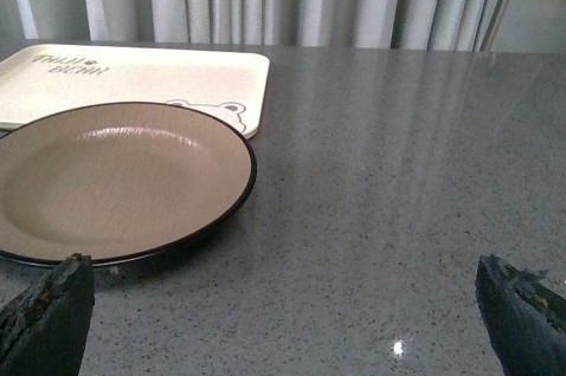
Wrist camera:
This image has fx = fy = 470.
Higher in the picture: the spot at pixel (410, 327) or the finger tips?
In the picture, the finger tips appear higher than the spot at pixel (410, 327).

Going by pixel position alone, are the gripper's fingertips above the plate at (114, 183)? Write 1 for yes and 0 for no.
0.

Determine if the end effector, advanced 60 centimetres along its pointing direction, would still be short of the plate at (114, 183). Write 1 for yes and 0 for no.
0

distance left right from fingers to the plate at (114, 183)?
Looks like 11.2 centimetres left.

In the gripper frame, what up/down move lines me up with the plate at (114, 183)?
You'd move 14.3 centimetres down.

